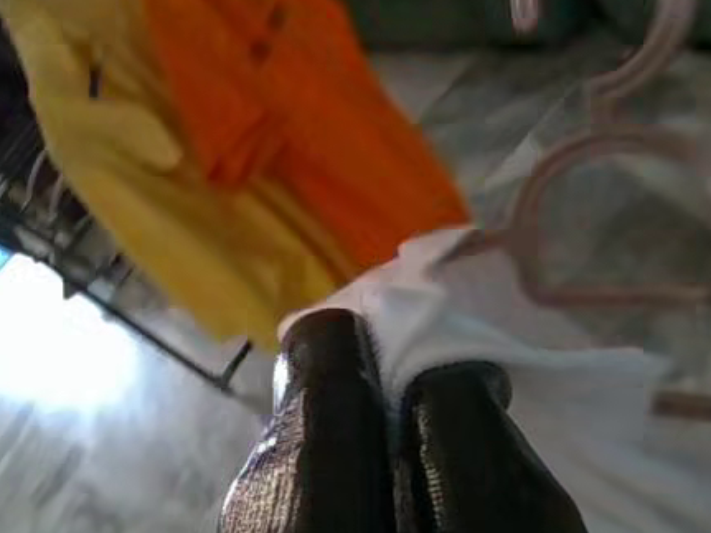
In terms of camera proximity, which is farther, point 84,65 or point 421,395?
point 84,65

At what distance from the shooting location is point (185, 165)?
2.253 ft

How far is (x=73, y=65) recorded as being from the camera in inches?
24.52

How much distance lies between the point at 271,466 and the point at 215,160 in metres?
0.625

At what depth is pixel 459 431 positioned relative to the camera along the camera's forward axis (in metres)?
0.068

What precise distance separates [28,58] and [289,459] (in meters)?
0.672

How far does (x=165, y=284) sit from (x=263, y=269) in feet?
0.347

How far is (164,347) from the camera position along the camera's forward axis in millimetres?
1259

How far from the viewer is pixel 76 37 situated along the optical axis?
25.31 inches

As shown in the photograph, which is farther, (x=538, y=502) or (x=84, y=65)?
(x=84, y=65)

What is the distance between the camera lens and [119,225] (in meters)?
0.660

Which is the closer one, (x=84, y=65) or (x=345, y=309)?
(x=345, y=309)

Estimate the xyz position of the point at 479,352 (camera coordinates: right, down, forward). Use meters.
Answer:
(0.015, 0.011, 0.083)

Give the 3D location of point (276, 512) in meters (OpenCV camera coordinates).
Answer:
(-0.007, 0.023, 0.059)

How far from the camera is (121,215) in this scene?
2.144ft

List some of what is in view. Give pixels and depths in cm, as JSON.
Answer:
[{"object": "white garment", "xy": [527, 358], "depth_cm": 9.7}]

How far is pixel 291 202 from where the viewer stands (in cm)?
78.0

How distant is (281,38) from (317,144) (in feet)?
0.439
